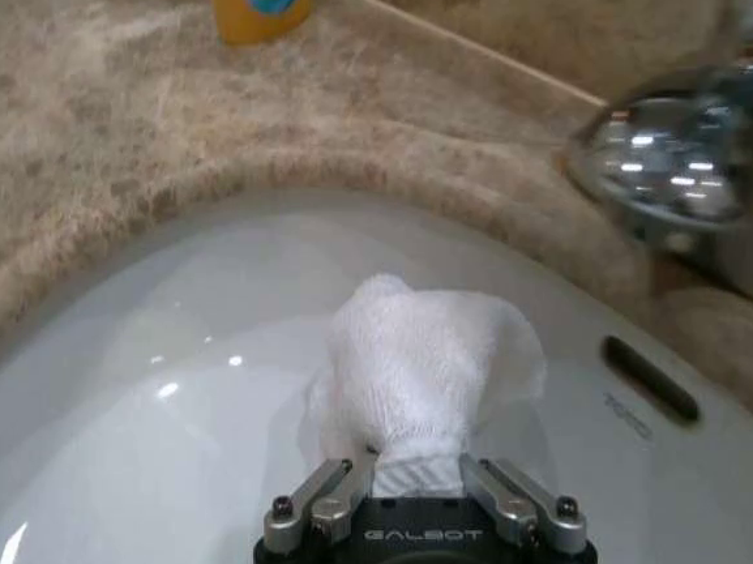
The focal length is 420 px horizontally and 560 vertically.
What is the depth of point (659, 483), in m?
0.228
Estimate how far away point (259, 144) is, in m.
0.277
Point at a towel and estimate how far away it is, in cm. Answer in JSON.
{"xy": [419, 370], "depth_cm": 17.4}
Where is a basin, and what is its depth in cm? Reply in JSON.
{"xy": [138, 428], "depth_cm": 25.7}
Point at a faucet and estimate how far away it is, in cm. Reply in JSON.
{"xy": [689, 159], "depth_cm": 14.5}
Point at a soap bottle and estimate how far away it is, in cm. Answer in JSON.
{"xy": [262, 20], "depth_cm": 35.9}
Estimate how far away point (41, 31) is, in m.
0.389
